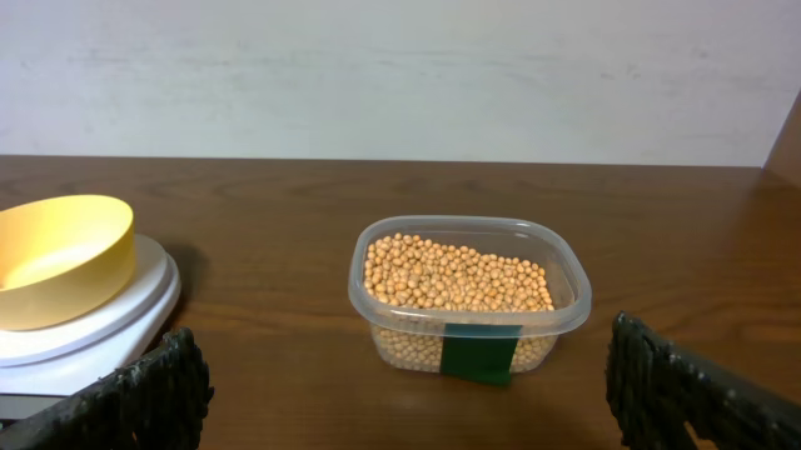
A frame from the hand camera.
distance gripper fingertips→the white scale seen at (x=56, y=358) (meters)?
It measures 0.288m.
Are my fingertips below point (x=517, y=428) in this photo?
No.
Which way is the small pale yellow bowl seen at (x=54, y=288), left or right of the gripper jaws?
Confirmed: left.
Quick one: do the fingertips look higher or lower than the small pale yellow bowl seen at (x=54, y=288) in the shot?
The fingertips are lower in the shot.
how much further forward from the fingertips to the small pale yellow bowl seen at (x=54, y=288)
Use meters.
Approx. 0.137m.
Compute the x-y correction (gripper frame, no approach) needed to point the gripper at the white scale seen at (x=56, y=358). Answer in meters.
Shift 0.226m to the left and 0.121m down.
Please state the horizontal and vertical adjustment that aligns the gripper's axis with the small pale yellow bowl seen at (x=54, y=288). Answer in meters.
Shift 0.213m to the left and 0.070m down.
